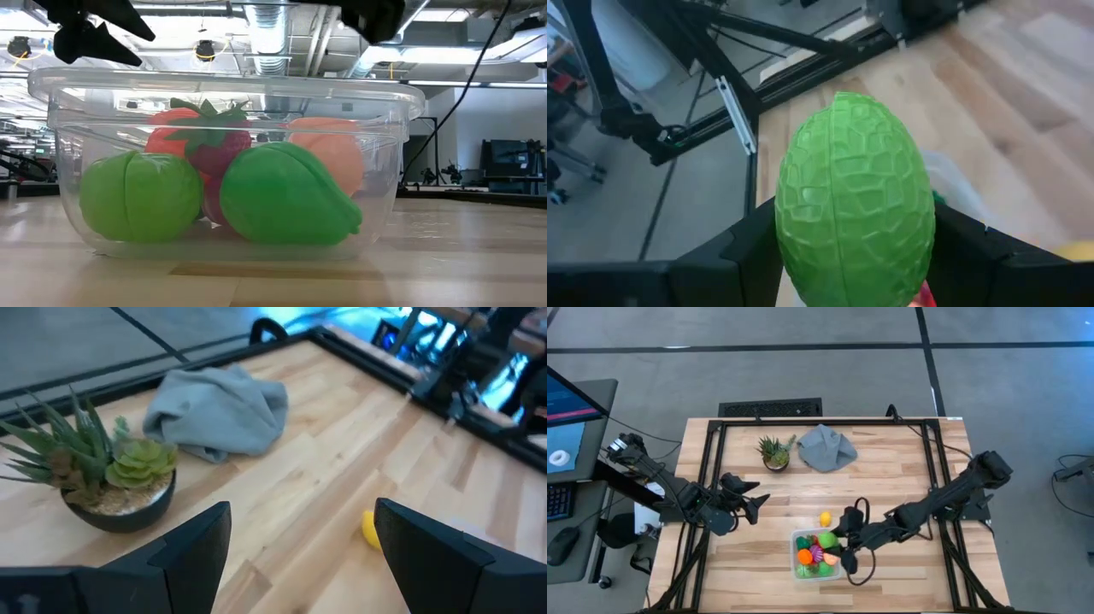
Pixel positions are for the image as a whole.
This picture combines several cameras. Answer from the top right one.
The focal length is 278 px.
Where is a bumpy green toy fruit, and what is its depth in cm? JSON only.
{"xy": [856, 204], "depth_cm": 6.9}
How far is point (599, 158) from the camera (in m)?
3.172
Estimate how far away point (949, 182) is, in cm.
24.6
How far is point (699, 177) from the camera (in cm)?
202.7
